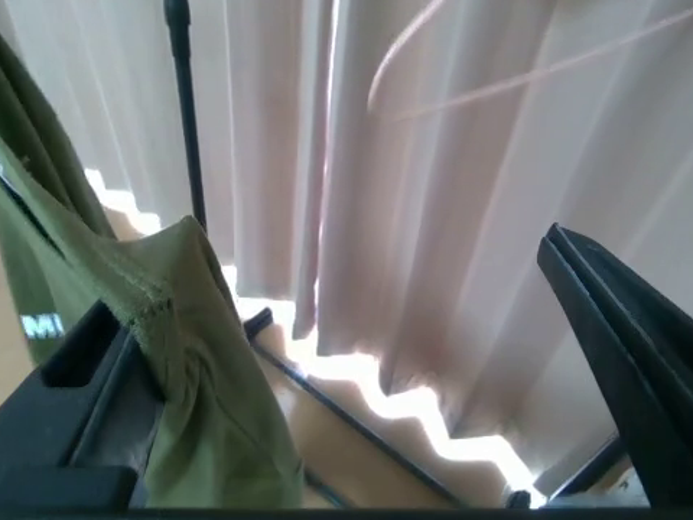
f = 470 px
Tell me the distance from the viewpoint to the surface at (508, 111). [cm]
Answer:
53.8
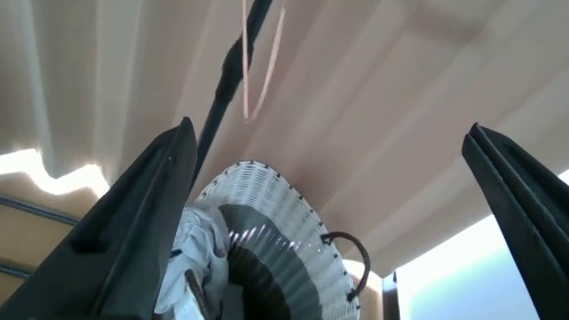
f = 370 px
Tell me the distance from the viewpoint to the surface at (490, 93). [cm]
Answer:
69.3
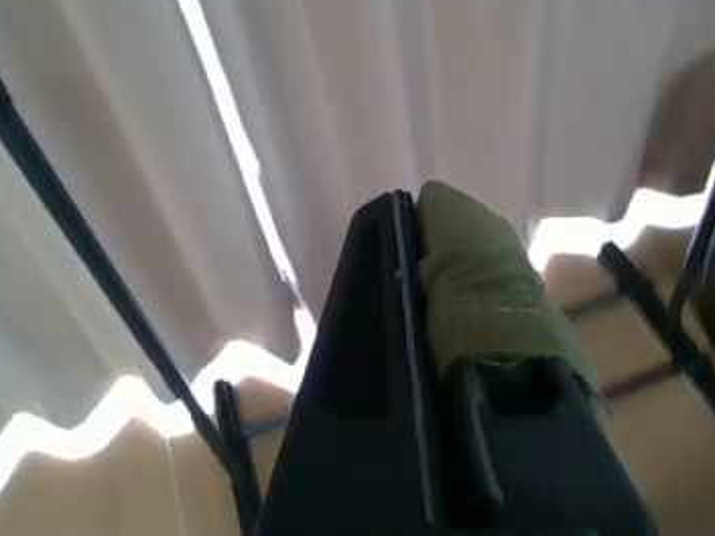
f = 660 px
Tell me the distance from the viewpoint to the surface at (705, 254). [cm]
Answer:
93.6
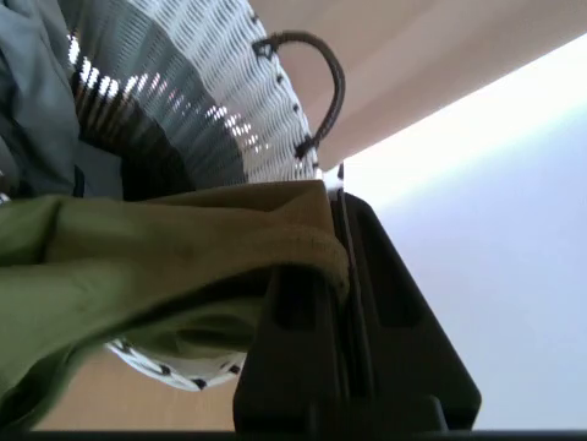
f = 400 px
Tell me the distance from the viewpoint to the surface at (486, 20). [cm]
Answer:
59.4
